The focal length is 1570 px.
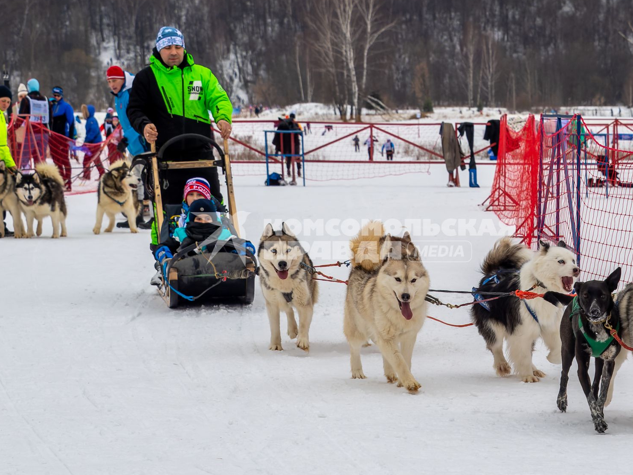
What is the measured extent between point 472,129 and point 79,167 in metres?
7.44

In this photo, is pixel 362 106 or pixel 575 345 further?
pixel 362 106

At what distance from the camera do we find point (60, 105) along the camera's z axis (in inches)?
1059

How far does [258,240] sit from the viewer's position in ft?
55.6

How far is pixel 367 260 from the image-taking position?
8.34 m

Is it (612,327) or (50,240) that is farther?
(50,240)

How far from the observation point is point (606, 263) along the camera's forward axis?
13.6 m

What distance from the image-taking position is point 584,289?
20.5ft

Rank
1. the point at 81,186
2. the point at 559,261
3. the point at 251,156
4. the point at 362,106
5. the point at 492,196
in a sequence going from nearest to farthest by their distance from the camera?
the point at 559,261, the point at 492,196, the point at 81,186, the point at 251,156, the point at 362,106

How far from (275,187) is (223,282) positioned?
1723 centimetres

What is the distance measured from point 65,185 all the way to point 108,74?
11038mm

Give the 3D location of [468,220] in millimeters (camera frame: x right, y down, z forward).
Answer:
(1797, -207, 18605)

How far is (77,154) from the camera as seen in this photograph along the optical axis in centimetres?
3814

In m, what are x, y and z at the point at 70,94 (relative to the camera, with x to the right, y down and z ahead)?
(-12.24, -7.14, 78.62)

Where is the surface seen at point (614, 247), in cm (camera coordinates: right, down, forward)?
(272, 9, 1432)

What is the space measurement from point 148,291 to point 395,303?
4.92 meters

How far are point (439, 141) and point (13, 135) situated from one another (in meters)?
19.5

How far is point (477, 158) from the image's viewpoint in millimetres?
38299

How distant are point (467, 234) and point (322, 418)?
10328mm

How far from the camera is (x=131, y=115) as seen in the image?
11.4 meters

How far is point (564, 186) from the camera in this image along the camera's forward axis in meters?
17.4

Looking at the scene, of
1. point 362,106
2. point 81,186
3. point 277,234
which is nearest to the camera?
point 277,234

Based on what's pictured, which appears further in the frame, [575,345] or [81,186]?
[81,186]
